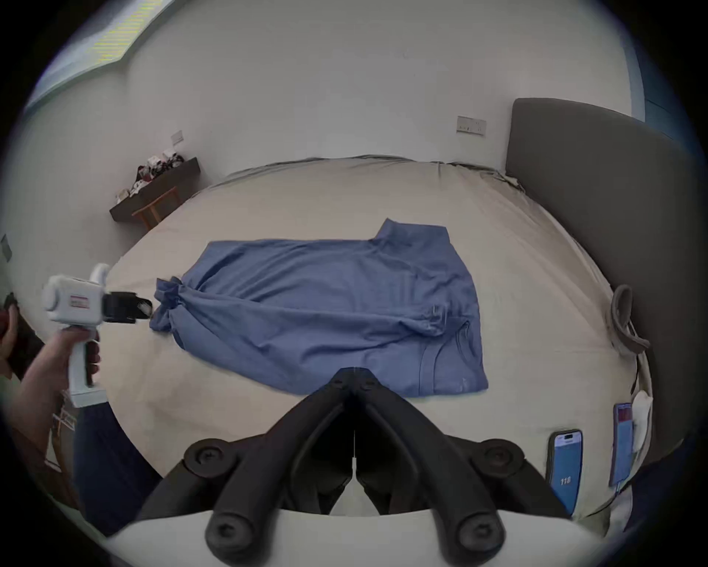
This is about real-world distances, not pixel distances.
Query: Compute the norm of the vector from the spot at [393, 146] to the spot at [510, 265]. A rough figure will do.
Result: It's about 1032 millimetres.
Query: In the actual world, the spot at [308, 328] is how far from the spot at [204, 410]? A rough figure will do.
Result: It comes to 207 millimetres.
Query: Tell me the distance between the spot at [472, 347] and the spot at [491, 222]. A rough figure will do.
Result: Straight line: 434 millimetres.
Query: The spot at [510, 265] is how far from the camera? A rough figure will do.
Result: 380 millimetres or so.
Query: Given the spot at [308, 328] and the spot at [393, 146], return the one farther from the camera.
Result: The farther one is the spot at [393, 146].
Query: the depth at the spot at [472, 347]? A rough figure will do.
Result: The spot at [472, 347] sits about 265 millimetres away.
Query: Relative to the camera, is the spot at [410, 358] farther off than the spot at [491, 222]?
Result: No
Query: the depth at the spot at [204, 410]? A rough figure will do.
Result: 212 millimetres.
